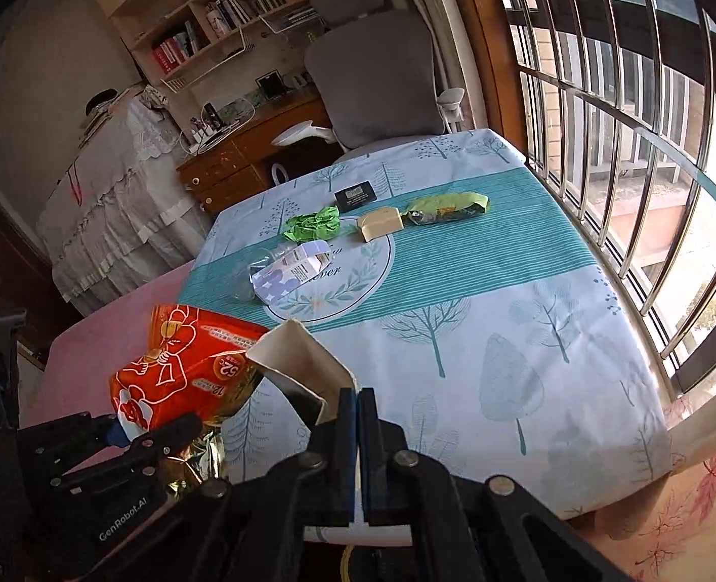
Need to know the nearer one: the point at (193, 314) or the point at (382, 240).
Answer:
The point at (193, 314)
What depth would a depth sensor at the camera report for the point at (304, 148)? (Unit: cm)
Answer:
Roughly 135.3 cm
Say the depth of the point at (371, 308). (Unit: cm)
Answer:
Roughly 34.9 cm
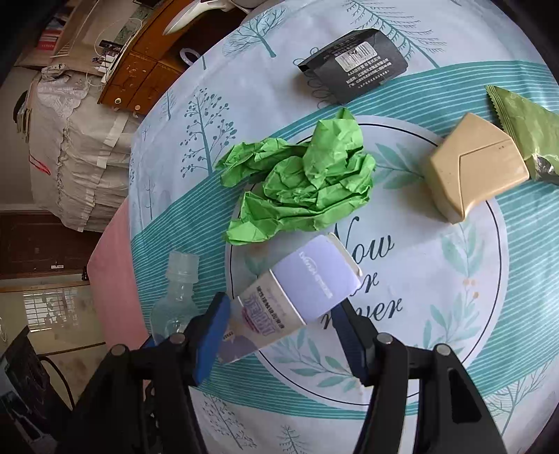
Need to know the nearer one: the point at (328, 152) or the point at (234, 92).
Answer:
The point at (328, 152)
What depth would a depth sensor at the camera report for the point at (390, 126)? (Unit: cm)
Answer:
Roughly 10.4 cm
Say the depth of the point at (264, 269). (Unit: cm)
Answer:
Roughly 15.2 cm
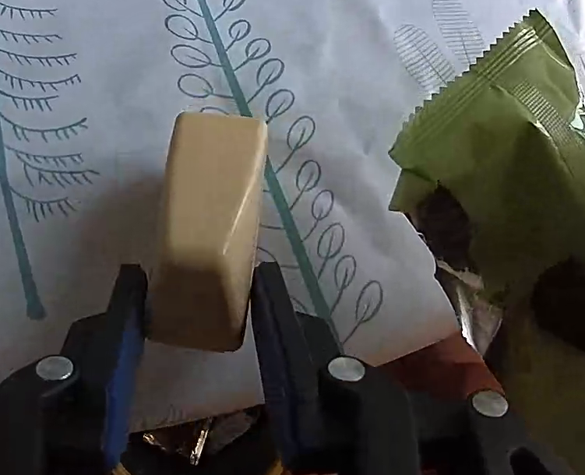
Need to know the nearer one: the point at (120, 370) or the point at (0, 18).
Answer:
The point at (120, 370)
What depth would a depth sensor at the camera report for the point at (549, 369)? (Unit: cm)
Answer:
Roughly 11.0 cm
Say the depth of the point at (73, 288). (Unit: cm)
Answer:
Roughly 13.6 cm
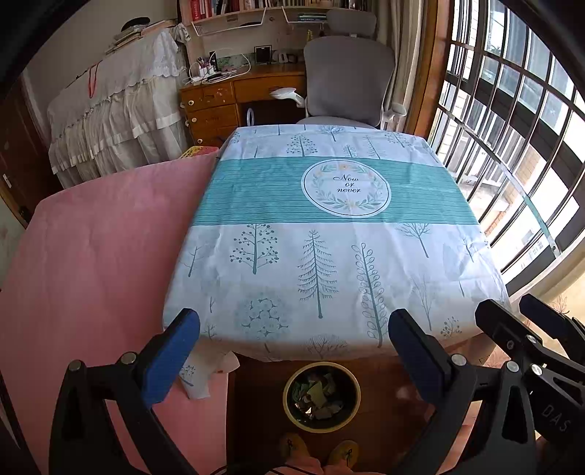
Need to know the nearer one: the point at (438, 299) or the point at (271, 218).
Answer:
The point at (438, 299)
What depth would a depth sensor at the camera report for the point at (383, 192)? (Unit: cm)
Answer:
Roughly 46.5 cm
Say the depth of the point at (373, 159). (Unit: cm)
Answer:
Roughly 54.3 cm
